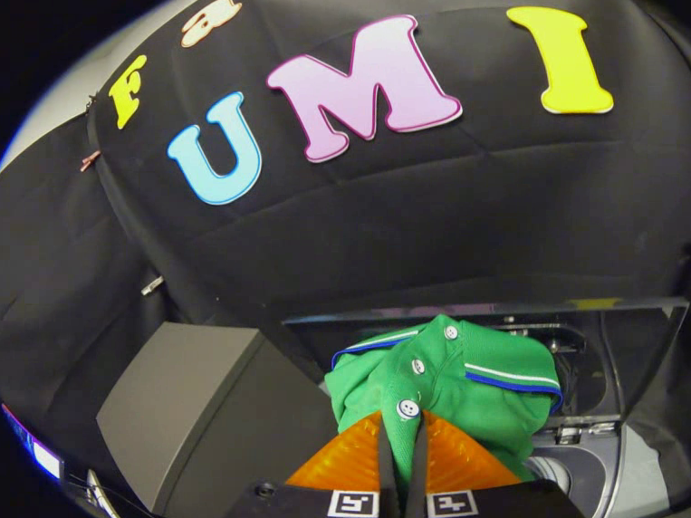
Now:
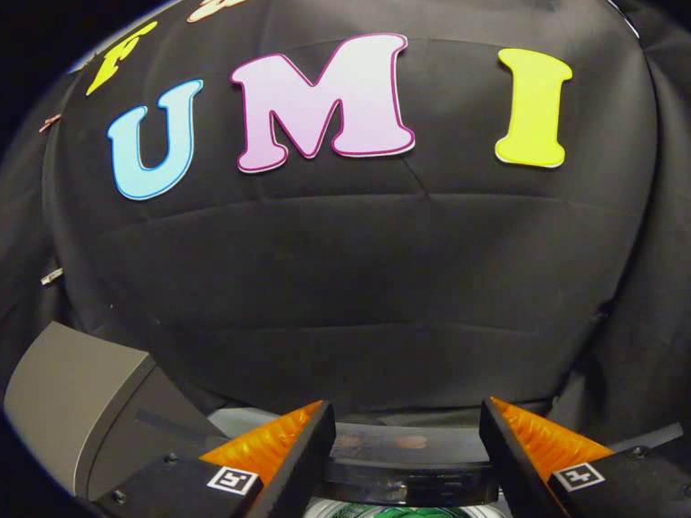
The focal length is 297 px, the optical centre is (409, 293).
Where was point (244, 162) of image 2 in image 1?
[310, 153]
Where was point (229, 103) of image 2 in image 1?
[276, 106]
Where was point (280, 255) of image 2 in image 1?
[368, 220]
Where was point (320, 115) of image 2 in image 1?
[365, 100]
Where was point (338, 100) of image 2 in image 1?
[377, 84]
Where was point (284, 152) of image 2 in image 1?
[345, 138]
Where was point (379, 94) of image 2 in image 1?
[412, 72]
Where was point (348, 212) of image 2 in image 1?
[417, 174]
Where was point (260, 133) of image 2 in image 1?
[316, 126]
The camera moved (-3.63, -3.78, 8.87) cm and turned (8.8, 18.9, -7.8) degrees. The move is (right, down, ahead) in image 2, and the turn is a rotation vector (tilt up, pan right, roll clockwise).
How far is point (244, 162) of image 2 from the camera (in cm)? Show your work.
In image 1: (310, 153)
Lens distortion: too large to triangulate
Depth ≈ 47.3 cm
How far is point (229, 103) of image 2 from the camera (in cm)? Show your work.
In image 1: (276, 106)
Lens distortion: too large to triangulate
Depth ≈ 39.1 cm
